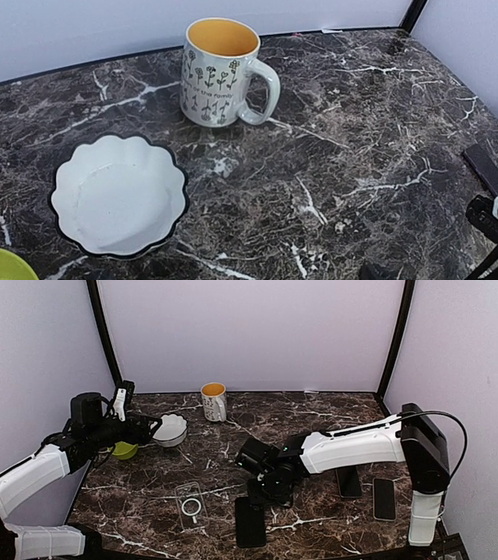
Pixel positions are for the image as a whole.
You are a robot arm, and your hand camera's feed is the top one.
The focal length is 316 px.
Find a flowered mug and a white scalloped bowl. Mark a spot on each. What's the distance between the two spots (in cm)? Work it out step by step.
Flowered mug: at (220, 73), depth ≈ 34.2 cm
White scalloped bowl: at (119, 194), depth ≈ 31.7 cm
Difference in the image plane ≈ 17.0 cm
Depth difference = 34.2 - 31.7 = 2.5 cm
Straight-line distance = sqrt(difference in the image plane^2 + depth difference^2) = sqrt(17.0^2 + 2.5^2) = 17.2 cm
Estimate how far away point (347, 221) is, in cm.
35.0
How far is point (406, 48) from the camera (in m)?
0.708
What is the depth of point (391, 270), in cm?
30.9
